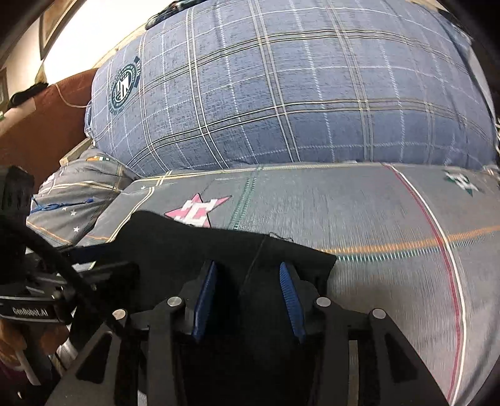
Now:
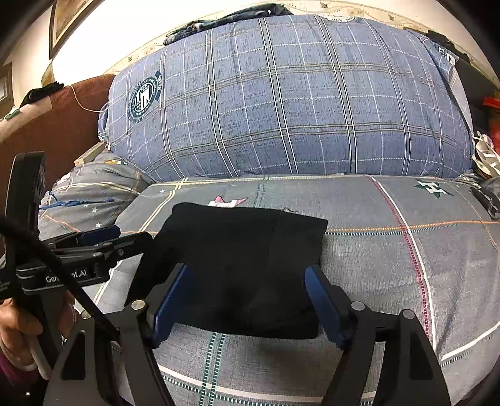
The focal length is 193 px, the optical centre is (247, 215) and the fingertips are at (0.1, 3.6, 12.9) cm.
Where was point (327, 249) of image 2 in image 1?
[339, 282]
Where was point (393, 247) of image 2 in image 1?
[429, 274]
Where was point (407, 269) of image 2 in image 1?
[445, 308]
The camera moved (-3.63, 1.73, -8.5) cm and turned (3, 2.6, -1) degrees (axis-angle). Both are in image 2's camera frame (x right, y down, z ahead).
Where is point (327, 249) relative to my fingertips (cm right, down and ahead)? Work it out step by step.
In image 1: (339, 282)
Lens distortion: significant, but it mostly cancels in the depth
Without the rotation = (339, 282) rotated by (-3, -2.6, 1) degrees = (329, 294)
Parallax in y = 294 - 249 = 45 px
Pixels from centre = 294 - 215 = 79 px
Depth = (focal length * move down - pixels from centre * move ahead) / parallax = (193 * 1.73 - 79 * (-8.5)) / 45 = (333.89 - (-671.5)) / 45 = 1005.39 / 45 = 22.3 cm
Right of the camera ~ 10.2 cm
Down from the camera ~ 4.3 cm
From the fingertips = (right, down, depth) - fingertips = (10.2, 4.3, 22.3) - (0.1, 3.6, 12.9) = (10.1, 0.7, 9.4) cm
Between the fingers? no
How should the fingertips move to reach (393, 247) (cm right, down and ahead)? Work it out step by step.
In image 1: (429, 274)
Lens distortion: too large to triangulate
Estimated depth ~ 19.6 cm
Right of the camera ~ 19.3 cm
Down from the camera ~ 4.3 cm
From the fingertips = (right, down, depth) - fingertips = (19.3, 4.3, 19.6) - (0.1, 3.6, 12.9) = (19.2, 0.7, 6.7) cm
Between the fingers? no
